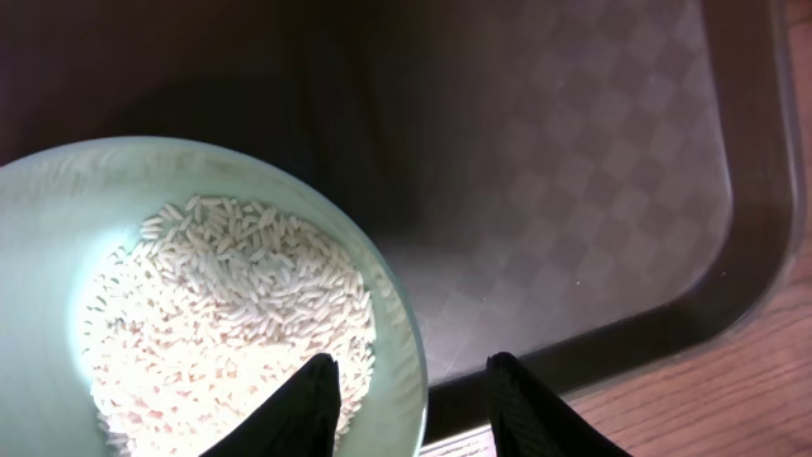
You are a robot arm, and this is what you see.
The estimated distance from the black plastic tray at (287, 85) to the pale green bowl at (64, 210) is 68 millimeters.
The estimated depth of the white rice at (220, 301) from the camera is 122 millimeters.
